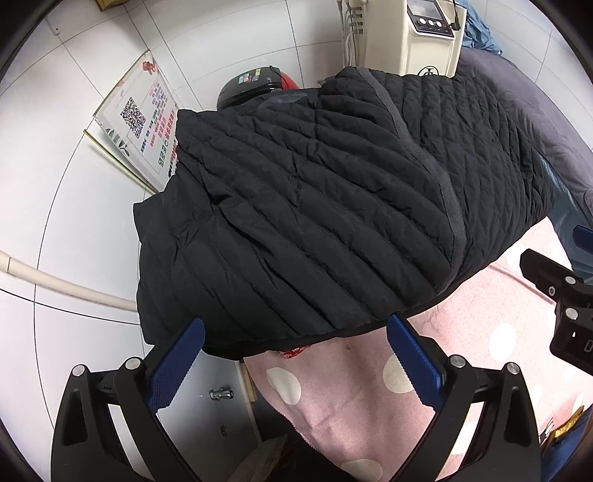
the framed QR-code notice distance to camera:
52.3cm
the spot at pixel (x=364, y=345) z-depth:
25.0cm
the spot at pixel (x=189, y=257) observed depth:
14.8cm
